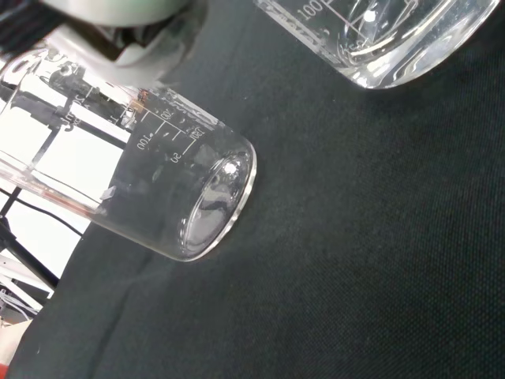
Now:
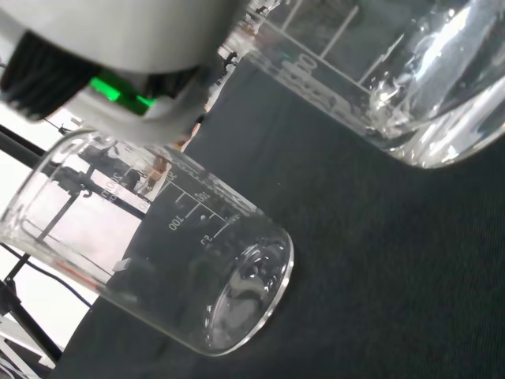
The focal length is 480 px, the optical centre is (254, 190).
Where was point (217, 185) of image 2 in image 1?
[177, 101]
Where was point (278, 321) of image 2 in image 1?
[242, 224]
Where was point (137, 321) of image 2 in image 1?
[124, 242]
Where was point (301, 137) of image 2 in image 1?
[268, 52]
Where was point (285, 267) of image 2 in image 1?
[248, 175]
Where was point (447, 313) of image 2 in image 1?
[379, 194]
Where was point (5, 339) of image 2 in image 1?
[12, 279]
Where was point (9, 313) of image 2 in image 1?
[6, 250]
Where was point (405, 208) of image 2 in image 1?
[352, 108]
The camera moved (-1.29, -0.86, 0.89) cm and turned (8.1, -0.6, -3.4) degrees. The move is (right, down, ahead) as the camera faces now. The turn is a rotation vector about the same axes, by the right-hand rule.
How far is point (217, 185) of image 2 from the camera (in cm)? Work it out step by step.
In image 1: (177, 101)
Lens distortion: small
Without the rotation = (177, 101) rotated by (-8.1, 0.6, 3.4) degrees = (187, 166)
Parallax in x = 187 - 217 = -30 px
Pixels from centre = 187 - 254 = -67 px
Depth = (focal length * move right - pixels from centre * move ahead) / parallax = (480 * (-1.29) - (-67) * 0.89) / (-30) = (-619.2 - (-59.63)) / (-30) = -559.57 / (-30) = 18.7 cm
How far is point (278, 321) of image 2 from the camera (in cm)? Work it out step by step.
In image 1: (242, 224)
Lens distortion: small
Without the rotation = (242, 224) rotated by (-8.1, 0.6, 3.4) degrees = (243, 293)
Parallax in x = 243 - 278 = -35 px
Pixels from centre = 243 - 254 = -11 px
Depth = (focal length * move right - pixels from centre * move ahead) / parallax = (480 * (-1.29) - (-11) * 0.89) / (-35) = (-619.2 - (-9.79)) / (-35) = -609.41 / (-35) = 17.4 cm
